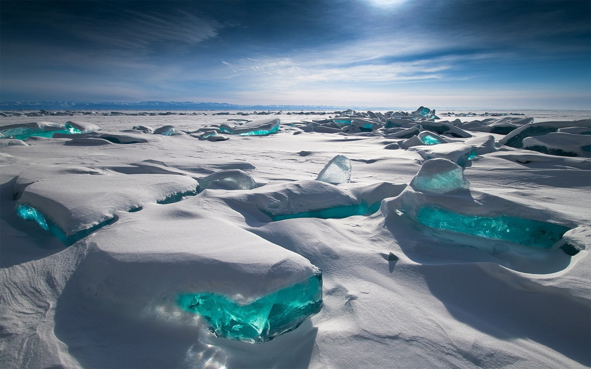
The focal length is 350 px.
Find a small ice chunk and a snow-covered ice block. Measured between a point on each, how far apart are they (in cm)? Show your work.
Small ice chunk: at (440, 177), depth: about 274.5 cm
Snow-covered ice block: at (198, 274), depth: about 164.8 cm
Gap in the image plane: about 168.3 cm
Depth gap = 274.5 - 164.8 = 109.7 cm
Distance = sqrt(gap in the image plane^2 + depth gap^2) = sqrt(168.3^2 + 109.7^2) = 200.9 cm
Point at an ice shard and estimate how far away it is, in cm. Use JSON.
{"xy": [493, 227], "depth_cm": 246.5}
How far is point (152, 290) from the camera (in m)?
1.644
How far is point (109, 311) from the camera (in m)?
1.654
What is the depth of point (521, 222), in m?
2.393
